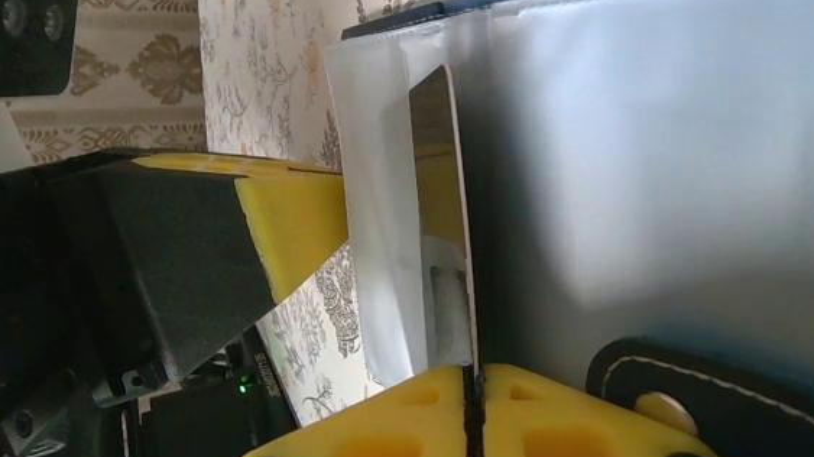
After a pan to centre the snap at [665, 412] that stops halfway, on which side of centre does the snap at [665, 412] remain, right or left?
right
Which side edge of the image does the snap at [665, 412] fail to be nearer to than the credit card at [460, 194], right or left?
left
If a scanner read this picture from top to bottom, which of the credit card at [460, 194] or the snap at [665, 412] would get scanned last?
the snap
